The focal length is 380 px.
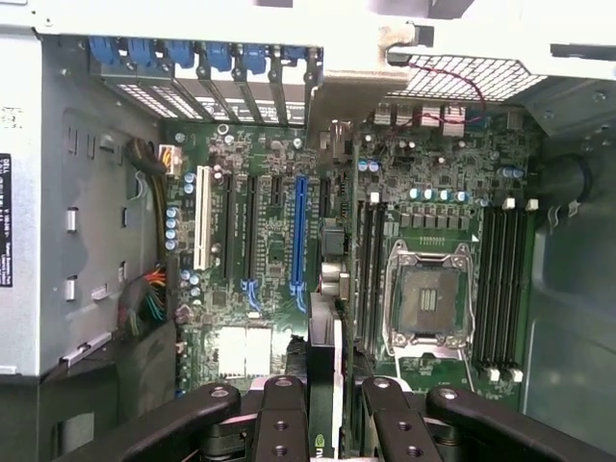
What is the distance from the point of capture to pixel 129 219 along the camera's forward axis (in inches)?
10.85

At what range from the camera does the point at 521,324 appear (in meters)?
0.335

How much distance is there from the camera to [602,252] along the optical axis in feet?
0.835

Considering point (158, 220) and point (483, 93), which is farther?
point (158, 220)

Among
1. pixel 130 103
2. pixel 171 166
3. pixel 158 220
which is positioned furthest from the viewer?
pixel 158 220

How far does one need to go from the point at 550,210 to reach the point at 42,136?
1.169ft

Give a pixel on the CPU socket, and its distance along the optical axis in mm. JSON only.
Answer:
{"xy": [427, 294], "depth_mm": 331}

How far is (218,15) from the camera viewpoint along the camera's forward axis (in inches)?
6.65

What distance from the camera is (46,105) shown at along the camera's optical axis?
182 mm

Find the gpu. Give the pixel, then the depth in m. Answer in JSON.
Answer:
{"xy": [325, 371], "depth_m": 0.125}

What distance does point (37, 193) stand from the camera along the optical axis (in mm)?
180

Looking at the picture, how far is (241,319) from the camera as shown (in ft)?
1.084

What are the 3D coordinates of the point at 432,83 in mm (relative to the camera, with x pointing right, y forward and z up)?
(85, 254, 103)

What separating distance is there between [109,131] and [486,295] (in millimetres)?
321

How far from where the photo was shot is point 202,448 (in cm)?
9.2

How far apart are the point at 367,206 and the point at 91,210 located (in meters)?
0.205

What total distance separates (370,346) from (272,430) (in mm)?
264

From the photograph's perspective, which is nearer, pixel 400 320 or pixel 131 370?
pixel 131 370

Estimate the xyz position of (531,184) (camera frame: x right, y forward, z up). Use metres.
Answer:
(0.196, 0.328, 0.045)
